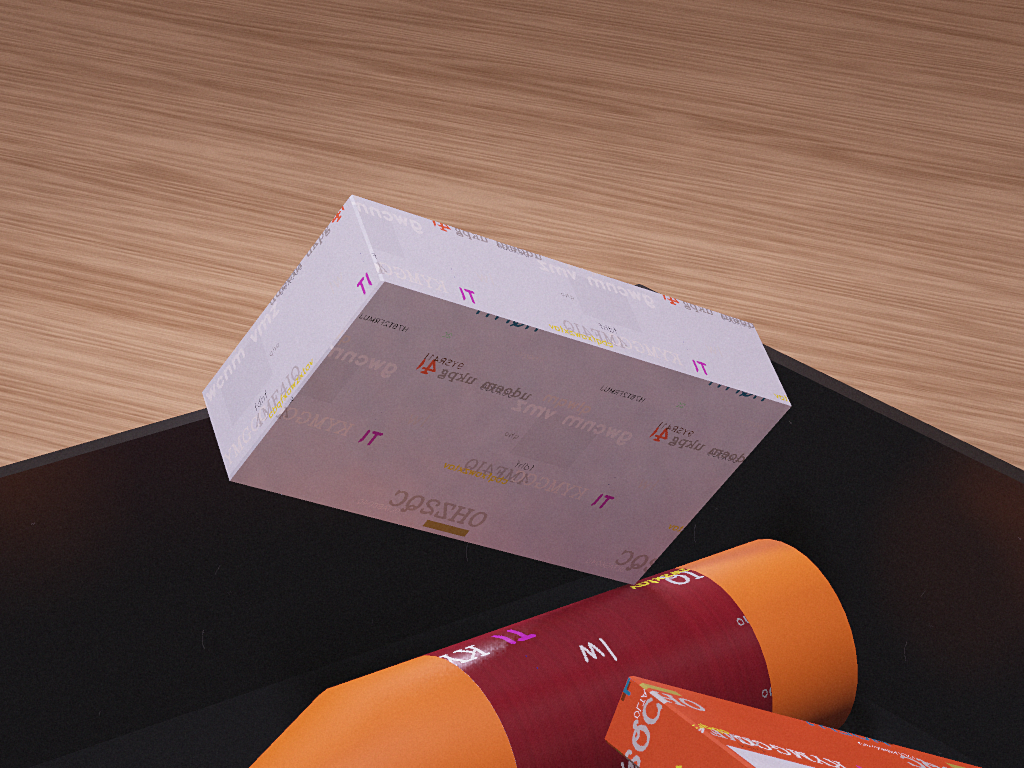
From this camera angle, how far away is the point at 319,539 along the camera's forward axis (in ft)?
4.275

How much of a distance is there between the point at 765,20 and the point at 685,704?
1149mm

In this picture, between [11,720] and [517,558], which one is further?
[517,558]

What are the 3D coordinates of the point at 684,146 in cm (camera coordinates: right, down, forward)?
(9.3, -12.7, 186.7)

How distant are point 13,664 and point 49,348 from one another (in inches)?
15.57

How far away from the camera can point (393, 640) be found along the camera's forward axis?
52.87 inches

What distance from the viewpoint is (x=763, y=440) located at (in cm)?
131.8

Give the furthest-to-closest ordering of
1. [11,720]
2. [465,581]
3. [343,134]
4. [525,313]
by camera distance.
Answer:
[343,134]
[465,581]
[11,720]
[525,313]

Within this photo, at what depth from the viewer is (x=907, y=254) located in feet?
5.661

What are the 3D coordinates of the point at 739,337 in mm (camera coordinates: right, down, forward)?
(78, -16, 1196)

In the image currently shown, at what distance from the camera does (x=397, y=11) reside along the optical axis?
2.079m

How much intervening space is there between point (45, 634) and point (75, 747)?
1.99 inches

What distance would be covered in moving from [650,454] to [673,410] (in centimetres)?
2.1

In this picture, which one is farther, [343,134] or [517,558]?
[343,134]

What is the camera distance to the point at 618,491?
1189 mm

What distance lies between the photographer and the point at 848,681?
1237 millimetres

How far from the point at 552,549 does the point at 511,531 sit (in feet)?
0.067

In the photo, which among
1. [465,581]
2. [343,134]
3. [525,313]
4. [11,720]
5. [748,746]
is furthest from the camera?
[343,134]

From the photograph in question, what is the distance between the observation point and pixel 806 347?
5.308 ft

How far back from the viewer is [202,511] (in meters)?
1.264

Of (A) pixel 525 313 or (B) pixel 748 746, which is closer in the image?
(B) pixel 748 746

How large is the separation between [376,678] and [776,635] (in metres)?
0.149

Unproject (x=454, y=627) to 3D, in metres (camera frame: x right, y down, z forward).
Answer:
(-0.022, 0.095, 1.355)
